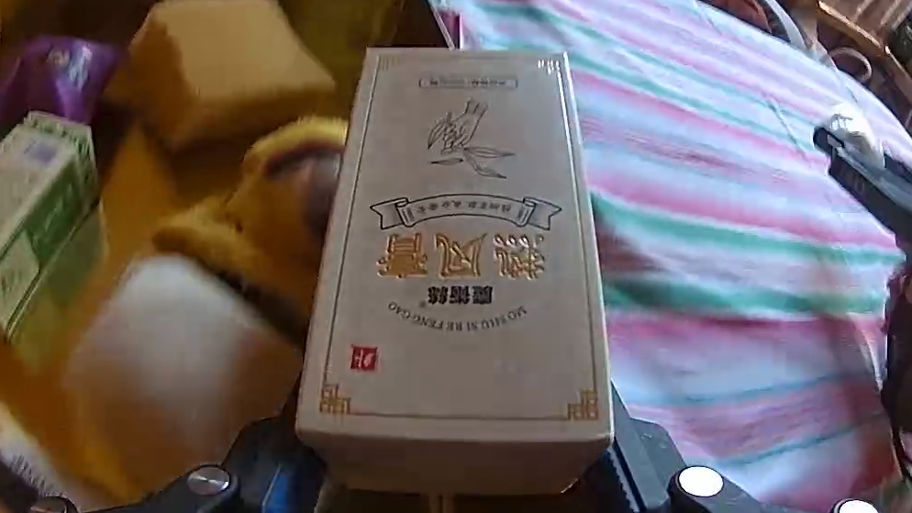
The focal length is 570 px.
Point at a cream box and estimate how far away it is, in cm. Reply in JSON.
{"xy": [456, 349], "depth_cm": 8.9}
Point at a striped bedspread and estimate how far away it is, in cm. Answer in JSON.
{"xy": [741, 270], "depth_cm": 28.4}
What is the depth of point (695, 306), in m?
0.251
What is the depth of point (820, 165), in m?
0.448
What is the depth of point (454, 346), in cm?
9.0
